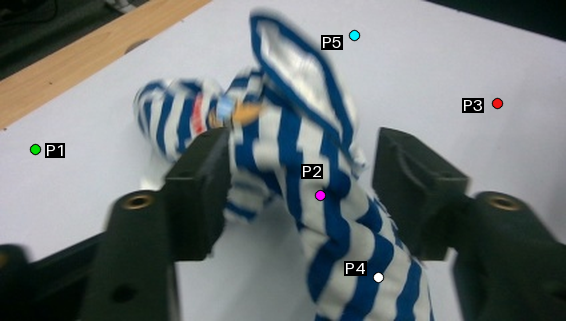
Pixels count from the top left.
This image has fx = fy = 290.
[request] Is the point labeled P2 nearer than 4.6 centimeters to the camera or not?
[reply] No
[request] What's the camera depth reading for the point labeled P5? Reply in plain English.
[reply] Somewhere near 31.3 centimeters.
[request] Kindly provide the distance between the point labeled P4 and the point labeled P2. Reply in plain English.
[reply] 4.0 centimeters or so.
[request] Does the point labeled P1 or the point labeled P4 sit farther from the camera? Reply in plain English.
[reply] The point labeled P1 is more distant.
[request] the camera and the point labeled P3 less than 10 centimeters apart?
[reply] No
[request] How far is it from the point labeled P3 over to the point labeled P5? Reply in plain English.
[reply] The distance is about 15.3 centimeters.
